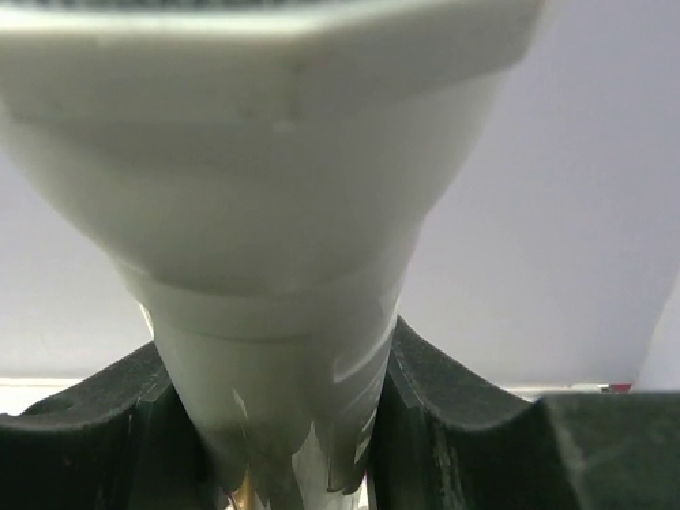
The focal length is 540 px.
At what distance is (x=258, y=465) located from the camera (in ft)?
0.305

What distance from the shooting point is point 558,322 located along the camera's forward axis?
549 mm

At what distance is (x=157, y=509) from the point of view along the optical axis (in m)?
0.077

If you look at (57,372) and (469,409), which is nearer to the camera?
(469,409)

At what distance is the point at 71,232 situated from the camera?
0.505 metres

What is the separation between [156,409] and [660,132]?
43.5cm

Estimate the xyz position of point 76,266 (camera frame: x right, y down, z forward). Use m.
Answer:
(-0.270, 0.012, 0.537)

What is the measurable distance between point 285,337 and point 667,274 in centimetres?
52.5

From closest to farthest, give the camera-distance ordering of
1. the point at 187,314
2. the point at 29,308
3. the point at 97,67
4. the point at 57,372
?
the point at 97,67 < the point at 187,314 < the point at 29,308 < the point at 57,372

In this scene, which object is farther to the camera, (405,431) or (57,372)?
(57,372)

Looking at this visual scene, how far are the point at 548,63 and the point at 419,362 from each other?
342mm

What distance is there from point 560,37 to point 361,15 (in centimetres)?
37.1

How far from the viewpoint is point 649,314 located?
1.749 feet

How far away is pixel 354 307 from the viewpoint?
7.1cm

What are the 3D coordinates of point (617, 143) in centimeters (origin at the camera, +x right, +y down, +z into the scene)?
(21.2, -8.5, 41.0)

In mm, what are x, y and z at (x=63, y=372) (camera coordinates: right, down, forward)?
(-350, 149, 665)

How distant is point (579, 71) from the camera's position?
0.374 m

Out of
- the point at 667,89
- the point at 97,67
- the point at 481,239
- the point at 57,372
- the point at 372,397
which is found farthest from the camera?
the point at 57,372

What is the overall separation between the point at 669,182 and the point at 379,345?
437mm

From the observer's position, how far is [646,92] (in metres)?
0.381

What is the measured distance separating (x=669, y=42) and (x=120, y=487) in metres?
0.419

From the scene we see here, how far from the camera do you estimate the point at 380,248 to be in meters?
0.064

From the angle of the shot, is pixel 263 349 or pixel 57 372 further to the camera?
pixel 57 372
